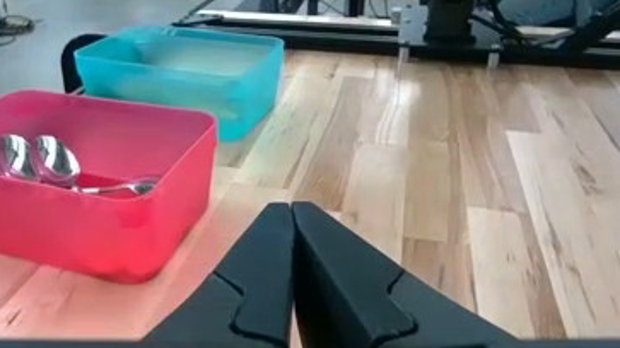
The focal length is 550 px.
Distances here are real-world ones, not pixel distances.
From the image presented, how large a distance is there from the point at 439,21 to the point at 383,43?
74mm

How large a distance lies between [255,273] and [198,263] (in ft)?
0.96

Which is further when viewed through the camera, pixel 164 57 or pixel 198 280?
pixel 164 57

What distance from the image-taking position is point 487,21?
0.73 m

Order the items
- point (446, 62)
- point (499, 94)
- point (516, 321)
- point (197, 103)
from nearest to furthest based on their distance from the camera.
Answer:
1. point (516, 321)
2. point (197, 103)
3. point (499, 94)
4. point (446, 62)

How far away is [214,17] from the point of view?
0.82 meters

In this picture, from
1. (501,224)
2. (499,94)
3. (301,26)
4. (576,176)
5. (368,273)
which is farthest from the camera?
(301,26)

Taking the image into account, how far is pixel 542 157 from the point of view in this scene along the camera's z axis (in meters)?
0.50

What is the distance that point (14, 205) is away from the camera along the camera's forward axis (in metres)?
0.32

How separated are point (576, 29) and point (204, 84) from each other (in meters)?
0.47

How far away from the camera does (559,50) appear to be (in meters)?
0.70

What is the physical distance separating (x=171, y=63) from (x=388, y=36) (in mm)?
296

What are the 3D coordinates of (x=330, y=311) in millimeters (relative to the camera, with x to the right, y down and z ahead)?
(2, 19, 78)

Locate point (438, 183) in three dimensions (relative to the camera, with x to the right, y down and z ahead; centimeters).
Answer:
(9.9, 0.7, 45.5)

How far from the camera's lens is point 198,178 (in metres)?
0.38

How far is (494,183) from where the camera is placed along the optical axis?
45.9cm

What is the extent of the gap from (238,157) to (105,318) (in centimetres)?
20.3

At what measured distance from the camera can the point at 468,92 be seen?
625mm

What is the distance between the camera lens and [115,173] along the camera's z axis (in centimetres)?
43.9

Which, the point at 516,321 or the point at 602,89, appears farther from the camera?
the point at 602,89

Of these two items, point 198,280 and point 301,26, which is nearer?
point 198,280

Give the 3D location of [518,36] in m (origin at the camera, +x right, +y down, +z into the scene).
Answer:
(0.259, -0.174, 0.718)
